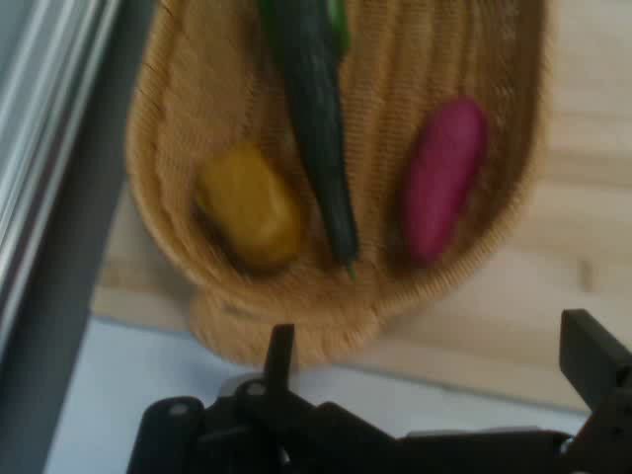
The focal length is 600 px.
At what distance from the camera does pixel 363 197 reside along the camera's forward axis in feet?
1.35

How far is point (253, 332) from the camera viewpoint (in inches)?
14.14

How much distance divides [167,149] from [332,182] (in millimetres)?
124

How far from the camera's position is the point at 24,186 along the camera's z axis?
0.54 m

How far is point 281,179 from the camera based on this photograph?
1.275 ft

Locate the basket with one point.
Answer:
(302,331)

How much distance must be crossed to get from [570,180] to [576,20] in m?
0.12

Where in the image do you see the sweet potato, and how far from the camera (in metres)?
(443,178), 0.361 metres

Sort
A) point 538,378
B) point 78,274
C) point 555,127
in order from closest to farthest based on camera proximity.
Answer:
point 538,378, point 555,127, point 78,274

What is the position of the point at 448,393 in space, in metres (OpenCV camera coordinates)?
(0.082, 0.097, 0.371)

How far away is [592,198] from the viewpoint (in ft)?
1.28

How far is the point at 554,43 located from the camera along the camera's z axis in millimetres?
355

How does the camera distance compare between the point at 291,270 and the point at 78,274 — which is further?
the point at 78,274

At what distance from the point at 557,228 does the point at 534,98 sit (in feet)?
0.29

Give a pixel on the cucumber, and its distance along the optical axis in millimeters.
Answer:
(316, 118), 361 millimeters

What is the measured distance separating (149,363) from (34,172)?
237mm

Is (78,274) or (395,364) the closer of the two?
(395,364)

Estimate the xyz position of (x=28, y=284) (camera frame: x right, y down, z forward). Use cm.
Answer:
(-25.8, 4.4, 54.0)

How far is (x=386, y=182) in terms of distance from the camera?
41.3 centimetres

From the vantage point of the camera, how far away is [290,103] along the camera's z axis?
1.214ft

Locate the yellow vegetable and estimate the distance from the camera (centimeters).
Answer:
(249, 206), 37.5 centimeters
